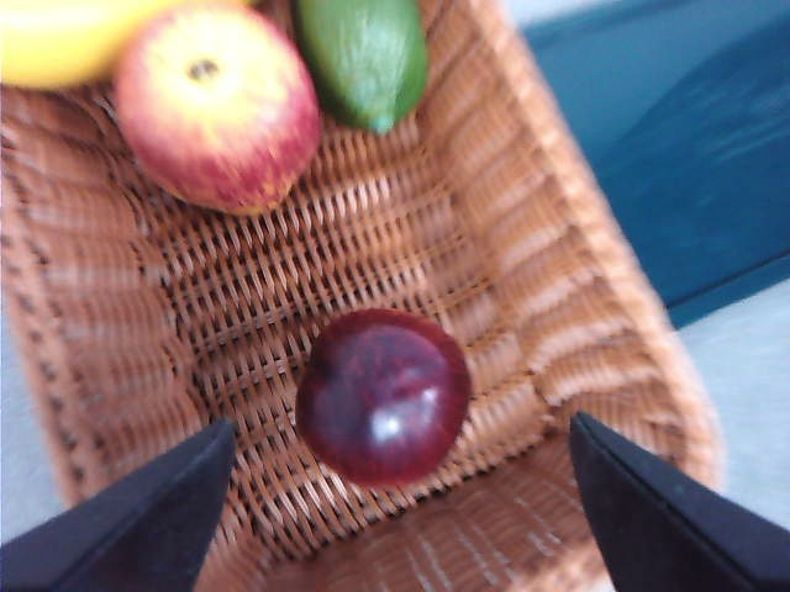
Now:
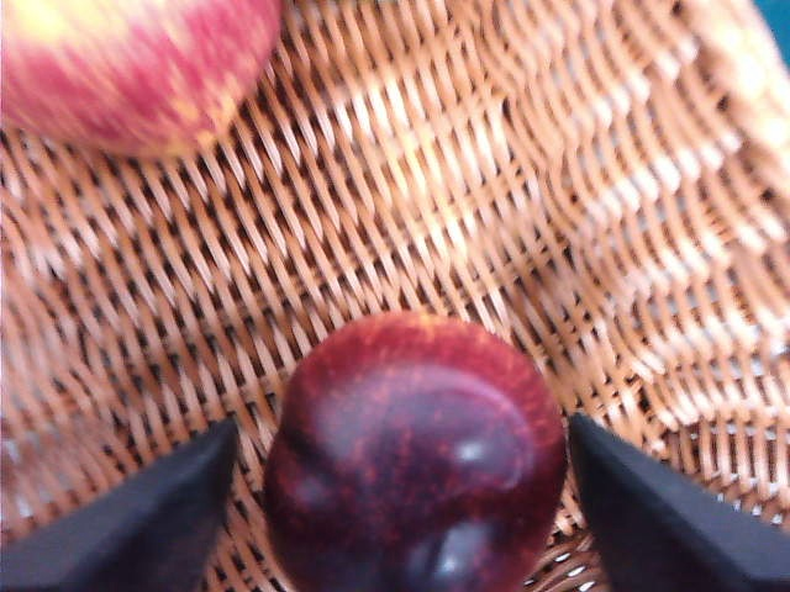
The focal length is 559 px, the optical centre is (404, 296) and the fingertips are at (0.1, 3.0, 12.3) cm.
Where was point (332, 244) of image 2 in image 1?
[340, 274]
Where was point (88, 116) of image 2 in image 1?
[220, 188]
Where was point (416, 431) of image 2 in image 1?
[385, 353]
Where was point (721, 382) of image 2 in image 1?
[581, 368]
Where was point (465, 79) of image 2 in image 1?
[428, 179]
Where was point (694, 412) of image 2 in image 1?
[569, 390]
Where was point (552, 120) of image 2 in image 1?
[479, 207]
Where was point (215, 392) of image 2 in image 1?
[259, 364]
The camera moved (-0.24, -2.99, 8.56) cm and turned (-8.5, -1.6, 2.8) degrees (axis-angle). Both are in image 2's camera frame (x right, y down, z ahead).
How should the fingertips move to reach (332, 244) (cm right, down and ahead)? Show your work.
Match in image 1: (340, 274)
Lens distortion: small
Corrected for the turn = (340, 274) rotated by (8.5, 1.6, -2.8) degrees = (352, 193)
Parallax in y = 193 - 244 = -51 px
Pixels from centre = 193 - 296 = -103 px
Depth = (focal length × move down - pixels from centre × move ahead) / parallax = (559 × (-2.99) - (-103) × 8.56) / (-51) = (-1671.41 - (-881.68)) / (-51) = -789.73 / (-51) = 15.5 cm
Right of the camera = (x - centre x) × depth / focal length = (332 - 404) × 15.5 / 559 = -2.0 cm
Down from the camera = (y - centre y) × depth / focal length = (244 - 296) × 15.5 / 559 = -1.4 cm
Offset = (right, down, depth) - fingertips = (-2.0, -1.4, 15.5) - (0.1, 3.0, 12.3) = (-2.1, -4.4, 3.2) cm
Between the fingers? no
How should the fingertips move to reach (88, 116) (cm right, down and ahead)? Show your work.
Match in image 1: (220, 188)
Lens distortion: small
Corrected for the turn = (220, 188) rotated by (8.5, 1.6, -2.8) degrees = (223, 109)
Parallax in x = 223 - 88 = 135 px
Pixels from centre = 223 - 404 = -181 px
Depth = (focal length × move right - pixels from centre × move ahead) / parallax = (559 × (-0.24) - (-181) × 8.56) / 135 = (-134.16 - (-1549.36)) / 135 = 1415.2 / 135 = 10.5 cm
Right of the camera = (x - centre x) × depth / focal length = (88 - 404) × 10.5 / 559 = -5.9 cm
Down from the camera = (y - centre y) × depth / focal length = (116 - 296) × 10.5 / 559 = -3.4 cm
Offset = (right, down, depth) - fingertips = (-5.9, -3.4, 10.5) - (0.1, 3.0, 12.3) = (-6.0, -6.4, -1.8) cm
Between the fingers? no
